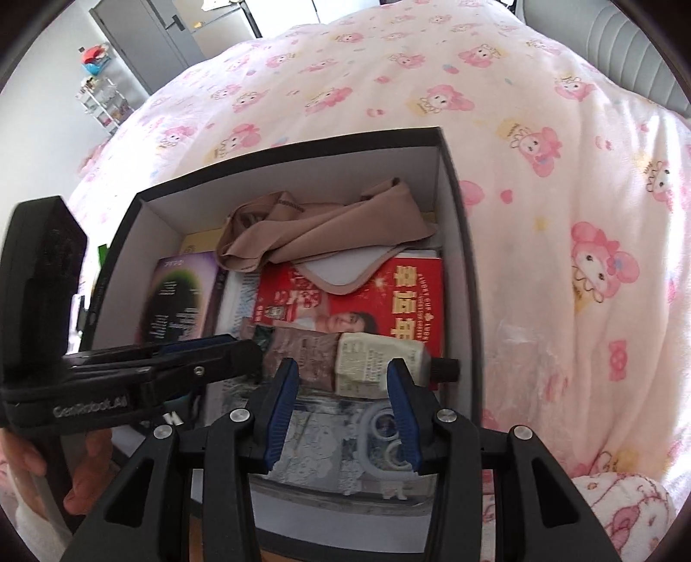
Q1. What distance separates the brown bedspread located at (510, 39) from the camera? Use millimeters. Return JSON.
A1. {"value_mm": null}

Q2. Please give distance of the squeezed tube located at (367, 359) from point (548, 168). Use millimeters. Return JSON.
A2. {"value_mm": 272}

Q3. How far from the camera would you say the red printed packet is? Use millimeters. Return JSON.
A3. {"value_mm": 177}

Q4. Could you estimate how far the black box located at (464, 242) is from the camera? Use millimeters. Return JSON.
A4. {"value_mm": 116}

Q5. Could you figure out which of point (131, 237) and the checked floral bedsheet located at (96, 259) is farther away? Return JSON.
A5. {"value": null}

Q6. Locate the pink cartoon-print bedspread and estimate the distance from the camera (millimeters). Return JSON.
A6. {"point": [562, 216], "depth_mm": 178}

